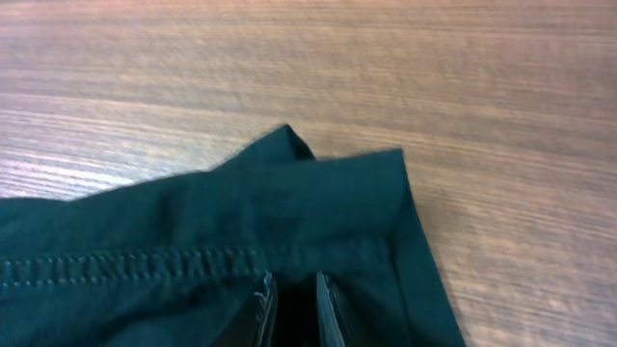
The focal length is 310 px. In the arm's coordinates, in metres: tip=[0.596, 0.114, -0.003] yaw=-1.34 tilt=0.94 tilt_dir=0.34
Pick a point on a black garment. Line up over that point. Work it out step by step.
Black garment: pixel (136, 261)
Spot straight below the gripper: (310, 293)
Error right in the picture ≈ -0.070 m
Error up in the picture ≈ 0.012 m
Picture right, in the arm's axes = (cos(yaw), sin(yaw)) = (cos(-1.34), sin(-1.34)) = (0.229, -0.973)
Picture up, in the arm's axes = (-sin(yaw), cos(yaw)) = (0.973, 0.229)
Move = error right · picture right + error up · picture up = -0.070 · (0.229, -0.973) + 0.012 · (0.973, 0.229) = (-0.004, 0.071) m
Goal = tip + move = (0.596, 0.114) + (-0.004, 0.071) = (0.592, 0.185) m
Distance to move = √((-0.004)² + 0.071²) = 0.071 m
Lined up before moving (within 0.02 m)? 0.071 ≥ 0.02, so no
